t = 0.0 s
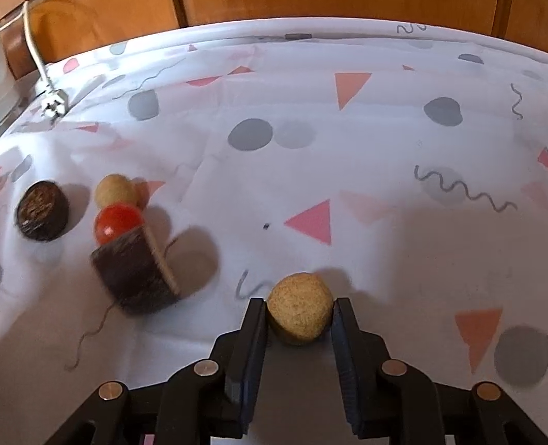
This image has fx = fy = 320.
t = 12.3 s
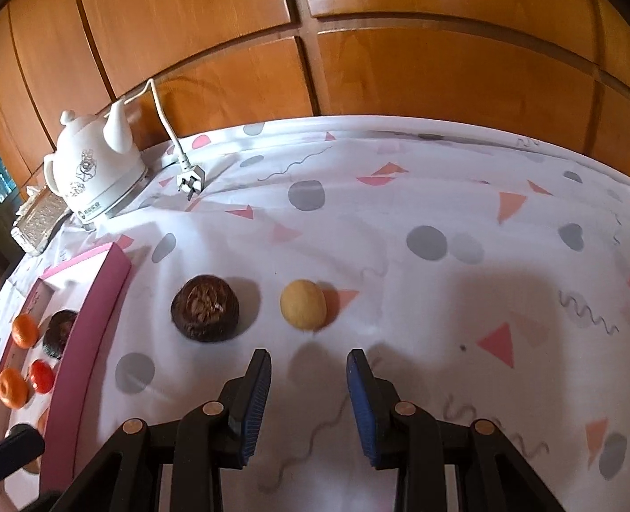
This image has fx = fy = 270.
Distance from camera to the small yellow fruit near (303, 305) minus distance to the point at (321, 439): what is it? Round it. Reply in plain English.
Looks like 3 centimetres.

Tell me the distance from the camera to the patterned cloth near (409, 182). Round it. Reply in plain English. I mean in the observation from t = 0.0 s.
The depth is 17 centimetres.

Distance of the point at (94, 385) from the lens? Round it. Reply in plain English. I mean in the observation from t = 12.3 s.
Somewhere near 13 centimetres.

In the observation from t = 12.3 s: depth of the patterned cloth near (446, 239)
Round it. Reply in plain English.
It's 18 centimetres away.

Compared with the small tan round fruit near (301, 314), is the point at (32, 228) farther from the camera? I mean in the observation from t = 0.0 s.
yes

